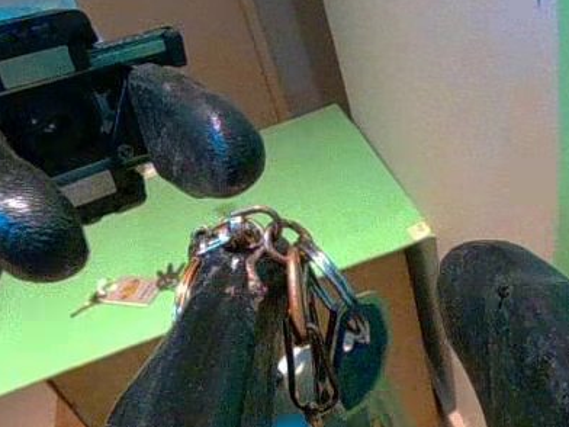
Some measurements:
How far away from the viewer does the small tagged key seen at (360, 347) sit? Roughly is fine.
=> about 4 inches
